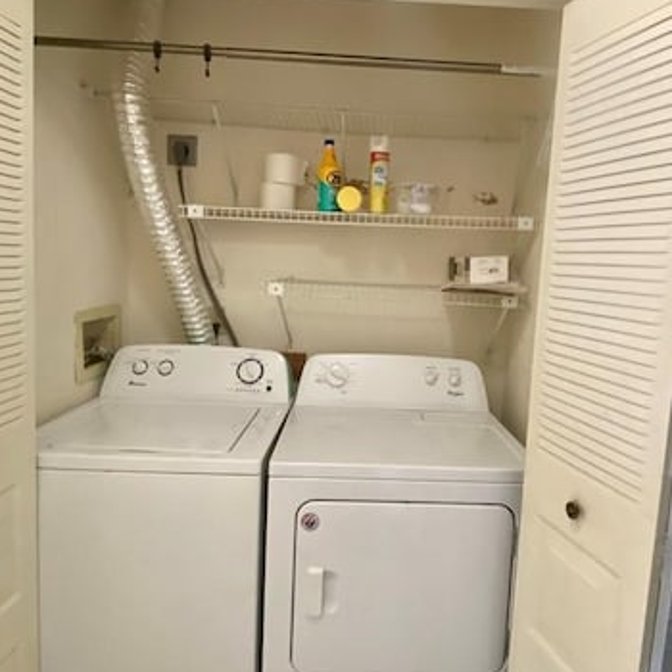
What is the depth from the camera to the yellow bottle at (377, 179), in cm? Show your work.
Edge pixels: (380, 135), (377, 213)
Real size parallel to the image plane ≈ 28.2 cm
Size in pixels = √((380 − 377)² + (213 − 135)²) = 78 px
Focal length ≈ 530 px
Depth = focal length × real size / size in pixels = 530 × 28.2 / 78 = 191.6 cm
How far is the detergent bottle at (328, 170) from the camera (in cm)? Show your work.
Edge pixels: (328, 137), (328, 213)
Real size parallel to the image plane ≈ 27.6 cm
Size in pixels = 213 − 137 = 76 px
Depth = focal length × real size / size in pixels = 530 × 27.6 / 76 = 192.5 cm
